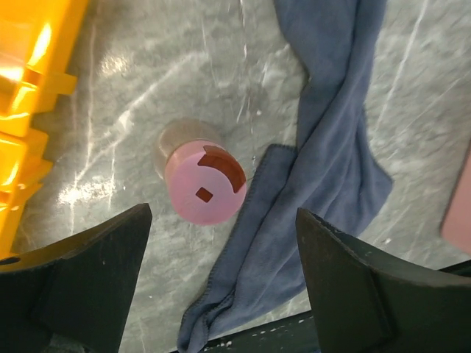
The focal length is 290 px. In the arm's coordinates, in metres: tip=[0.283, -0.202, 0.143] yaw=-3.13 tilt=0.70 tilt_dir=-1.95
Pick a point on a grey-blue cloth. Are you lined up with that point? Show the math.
Grey-blue cloth: pixel (331, 176)
Going straight down, the gripper lands at: (213, 199)
Gap right in the image ≈ 0.142 m
Gap up in the image ≈ -0.015 m (measured parallel to the ground, though from here the point appears above the landing spot)
Image right, in the arm's axes = (cos(yaw), sin(yaw)) = (cos(-3.13), sin(-3.13)) = (-1.000, -0.012)
Image up, in the arm's axes = (-sin(yaw), cos(yaw)) = (0.012, -1.000)
Move = gap right × image right + gap up × image up = 0.142 × (-1.000, -0.012) + (-0.015) × (0.012, -1.000) = (-0.142, 0.013) m
Target = tip + move = (0.283, -0.202) + (-0.142, 0.013) = (0.141, -0.189) m
Length of the move = √((-0.142)² + 0.013²) = 0.143 m
Lined up (within 0.02 m)? 0.143 ≥ 0.02, so no
